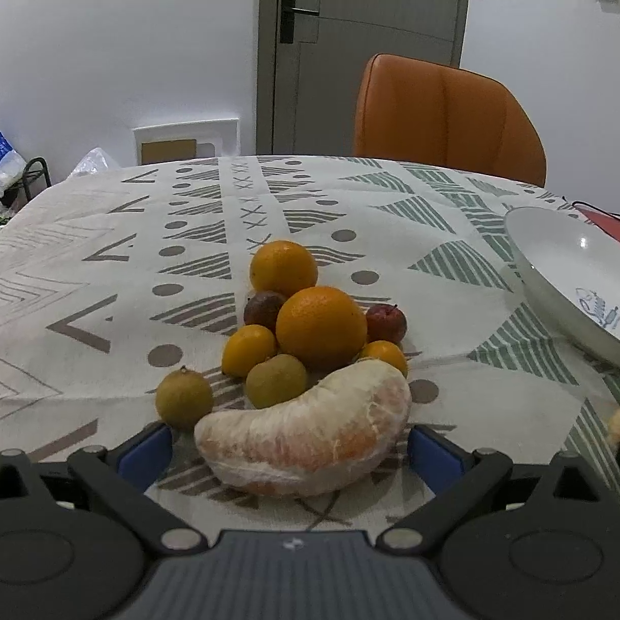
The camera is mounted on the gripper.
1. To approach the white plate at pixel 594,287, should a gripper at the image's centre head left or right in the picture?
Right
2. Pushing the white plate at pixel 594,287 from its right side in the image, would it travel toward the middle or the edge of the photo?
The middle
